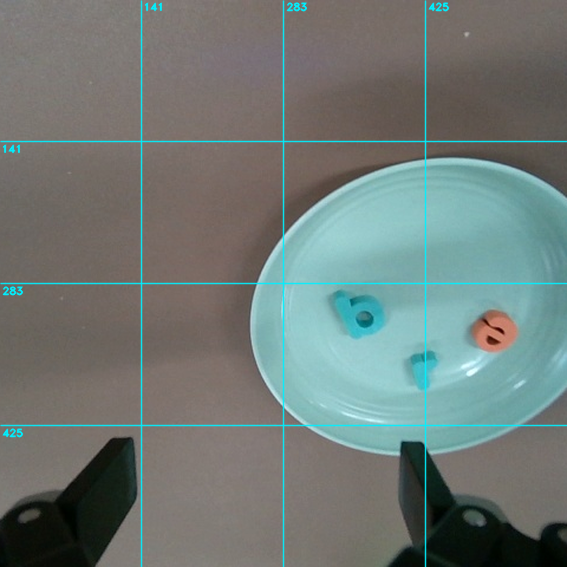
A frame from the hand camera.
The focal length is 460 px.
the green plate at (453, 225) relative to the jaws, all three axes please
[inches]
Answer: 3.7 right; 3.2 up; 3.8 forward
